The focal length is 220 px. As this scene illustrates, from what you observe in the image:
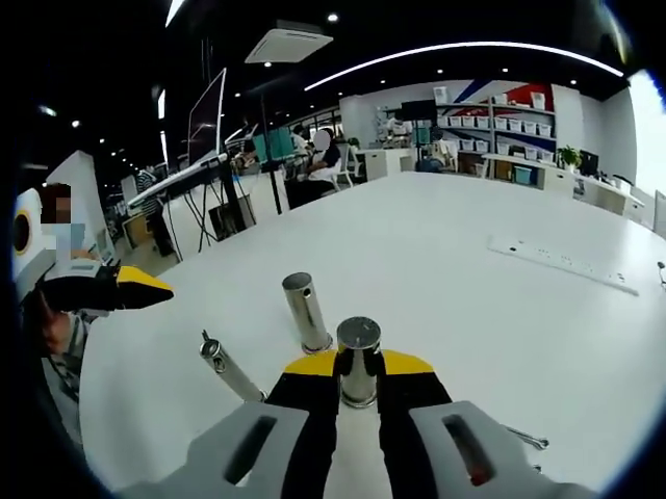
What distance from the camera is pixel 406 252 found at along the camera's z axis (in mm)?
277

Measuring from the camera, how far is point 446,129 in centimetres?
399.4

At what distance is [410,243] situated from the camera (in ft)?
0.971

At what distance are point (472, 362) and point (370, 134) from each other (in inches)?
220.28

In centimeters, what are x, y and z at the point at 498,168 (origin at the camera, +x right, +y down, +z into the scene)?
(303.7, -169.8, 337.8)

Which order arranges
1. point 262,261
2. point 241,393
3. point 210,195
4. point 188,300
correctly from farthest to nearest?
point 210,195, point 262,261, point 188,300, point 241,393

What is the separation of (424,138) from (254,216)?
115.06 inches

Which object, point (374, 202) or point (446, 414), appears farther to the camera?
point (374, 202)

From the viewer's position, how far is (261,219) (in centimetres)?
185.2

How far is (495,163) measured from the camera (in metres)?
3.390

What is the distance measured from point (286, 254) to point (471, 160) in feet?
16.168

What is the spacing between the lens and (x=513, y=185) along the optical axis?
59.8 centimetres

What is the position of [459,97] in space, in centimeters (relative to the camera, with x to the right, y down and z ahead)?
(255.5, -355.3, 354.7)

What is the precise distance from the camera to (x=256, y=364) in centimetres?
14.7

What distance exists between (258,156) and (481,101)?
4793 mm

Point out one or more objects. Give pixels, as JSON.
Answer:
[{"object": "loose cotter pin", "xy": [538, 443]}]

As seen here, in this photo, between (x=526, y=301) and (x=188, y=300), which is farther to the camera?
(x=188, y=300)

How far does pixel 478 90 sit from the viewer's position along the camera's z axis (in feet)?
10.482
